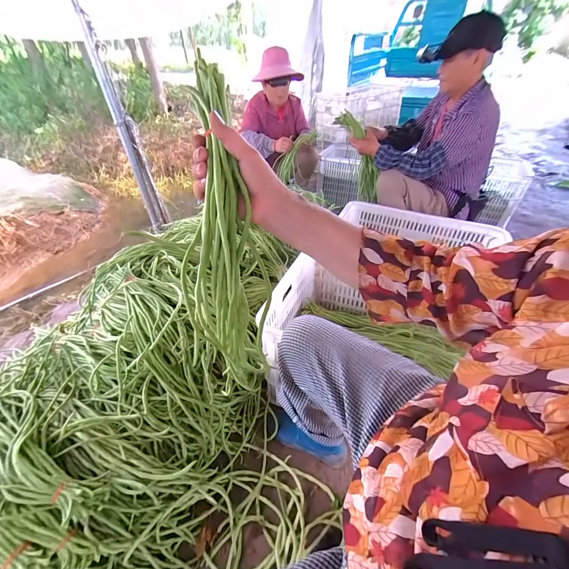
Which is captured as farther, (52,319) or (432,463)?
(52,319)

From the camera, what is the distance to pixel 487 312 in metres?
0.269

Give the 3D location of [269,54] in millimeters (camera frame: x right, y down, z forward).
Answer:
(-69, -1093, 1321)

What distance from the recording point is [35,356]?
2.236 ft

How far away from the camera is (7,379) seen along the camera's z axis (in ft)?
2.439

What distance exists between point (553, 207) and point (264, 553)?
257.9cm

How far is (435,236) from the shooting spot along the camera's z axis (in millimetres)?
1149

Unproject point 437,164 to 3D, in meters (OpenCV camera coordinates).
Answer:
(0.616, -0.483, 1.119)

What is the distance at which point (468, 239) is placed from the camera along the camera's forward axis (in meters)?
1.100

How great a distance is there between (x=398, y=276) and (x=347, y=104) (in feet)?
7.340

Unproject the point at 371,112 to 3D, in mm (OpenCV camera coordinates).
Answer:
(667, -1315, 2130)

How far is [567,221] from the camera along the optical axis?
1753 mm

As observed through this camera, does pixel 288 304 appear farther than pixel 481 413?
Yes

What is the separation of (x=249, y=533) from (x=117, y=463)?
0.322 meters

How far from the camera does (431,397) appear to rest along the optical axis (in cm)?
33.2

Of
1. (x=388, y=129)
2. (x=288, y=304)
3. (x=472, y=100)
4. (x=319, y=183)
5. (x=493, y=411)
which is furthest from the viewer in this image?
(x=319, y=183)

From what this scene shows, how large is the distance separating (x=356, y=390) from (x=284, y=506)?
1.443 feet

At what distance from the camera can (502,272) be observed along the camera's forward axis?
235mm

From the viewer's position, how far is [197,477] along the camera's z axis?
0.598 meters

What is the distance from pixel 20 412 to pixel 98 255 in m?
2.169

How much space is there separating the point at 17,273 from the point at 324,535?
269.4cm

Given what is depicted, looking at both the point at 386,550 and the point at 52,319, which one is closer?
the point at 386,550

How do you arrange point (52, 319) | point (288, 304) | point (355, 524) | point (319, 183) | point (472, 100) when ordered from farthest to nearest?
point (319, 183) > point (52, 319) > point (472, 100) > point (288, 304) > point (355, 524)
